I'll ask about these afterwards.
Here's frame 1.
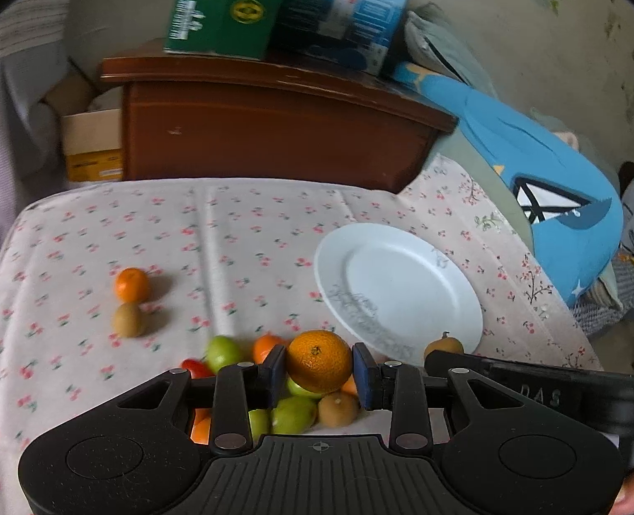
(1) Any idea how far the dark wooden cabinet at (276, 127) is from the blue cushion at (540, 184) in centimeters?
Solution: About 34.5 centimetres.
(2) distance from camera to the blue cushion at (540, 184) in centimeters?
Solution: About 30.2 centimetres.
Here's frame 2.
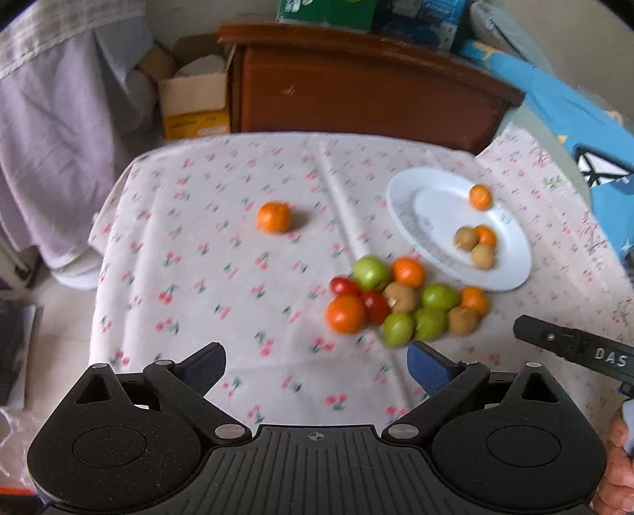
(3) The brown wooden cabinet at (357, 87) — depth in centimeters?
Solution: About 35.5 centimetres.
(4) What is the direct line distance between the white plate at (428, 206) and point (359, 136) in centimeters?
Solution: About 16.7 centimetres.
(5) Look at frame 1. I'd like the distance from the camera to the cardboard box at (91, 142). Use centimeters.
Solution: About 38.9 centimetres.
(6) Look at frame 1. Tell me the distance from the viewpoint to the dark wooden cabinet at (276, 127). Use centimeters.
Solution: About 37.4 centimetres.
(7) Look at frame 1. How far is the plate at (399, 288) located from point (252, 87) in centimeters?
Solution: About 29.2 centimetres.
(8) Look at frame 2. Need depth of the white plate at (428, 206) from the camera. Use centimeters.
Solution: About 34.1 centimetres.
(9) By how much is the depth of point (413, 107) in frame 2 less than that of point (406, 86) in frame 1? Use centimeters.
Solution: 13.6 centimetres.
